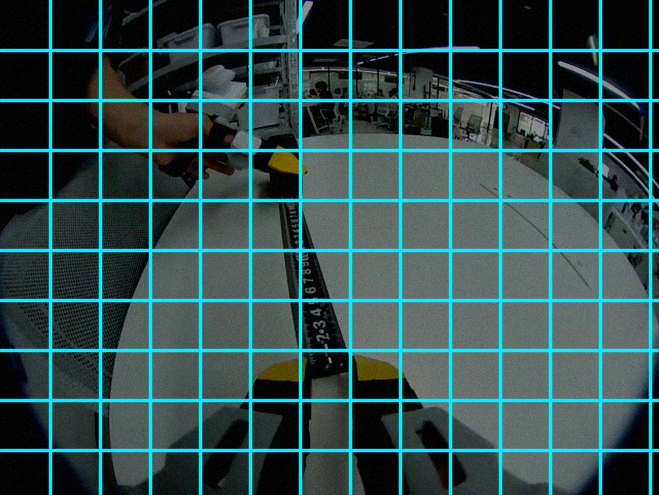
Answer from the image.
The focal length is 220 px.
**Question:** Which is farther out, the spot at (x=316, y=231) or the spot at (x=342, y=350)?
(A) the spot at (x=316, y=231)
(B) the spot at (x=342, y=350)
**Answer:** A

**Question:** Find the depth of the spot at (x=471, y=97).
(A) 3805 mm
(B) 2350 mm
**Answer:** A

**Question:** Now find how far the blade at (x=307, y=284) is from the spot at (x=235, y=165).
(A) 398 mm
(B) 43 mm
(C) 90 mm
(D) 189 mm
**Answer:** D

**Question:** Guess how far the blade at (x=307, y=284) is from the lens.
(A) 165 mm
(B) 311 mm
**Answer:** A

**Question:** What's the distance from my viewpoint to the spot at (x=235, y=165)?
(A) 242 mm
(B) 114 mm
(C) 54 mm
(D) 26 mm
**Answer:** A

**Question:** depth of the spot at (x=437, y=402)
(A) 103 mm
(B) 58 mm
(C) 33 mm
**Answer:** A

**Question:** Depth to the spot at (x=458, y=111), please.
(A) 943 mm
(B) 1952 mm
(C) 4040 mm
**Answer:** C

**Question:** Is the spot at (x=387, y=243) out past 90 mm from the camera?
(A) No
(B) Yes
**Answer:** B

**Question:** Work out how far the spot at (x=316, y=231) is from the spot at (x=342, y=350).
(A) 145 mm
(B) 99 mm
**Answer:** A

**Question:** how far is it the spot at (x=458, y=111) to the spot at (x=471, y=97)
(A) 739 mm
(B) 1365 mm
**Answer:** A

